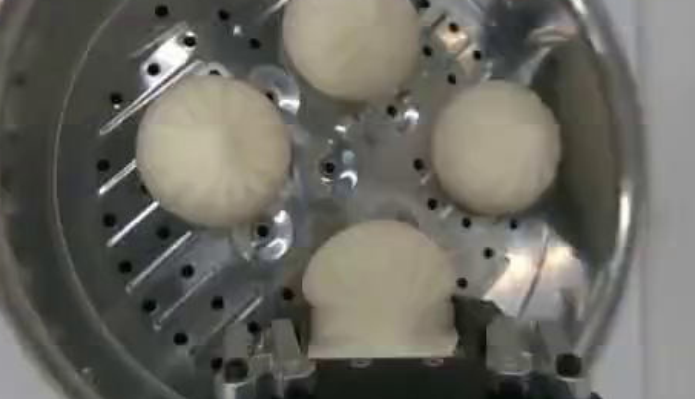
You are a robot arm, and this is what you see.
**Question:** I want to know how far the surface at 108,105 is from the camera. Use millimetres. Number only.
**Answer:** 264

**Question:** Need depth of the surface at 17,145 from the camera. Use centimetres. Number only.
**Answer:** 21.5

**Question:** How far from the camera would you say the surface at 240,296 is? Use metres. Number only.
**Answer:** 0.264

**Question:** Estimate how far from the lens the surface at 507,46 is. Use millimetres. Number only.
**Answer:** 298

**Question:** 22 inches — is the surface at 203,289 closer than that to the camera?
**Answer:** yes

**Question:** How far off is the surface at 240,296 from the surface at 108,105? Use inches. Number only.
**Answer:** 4.8

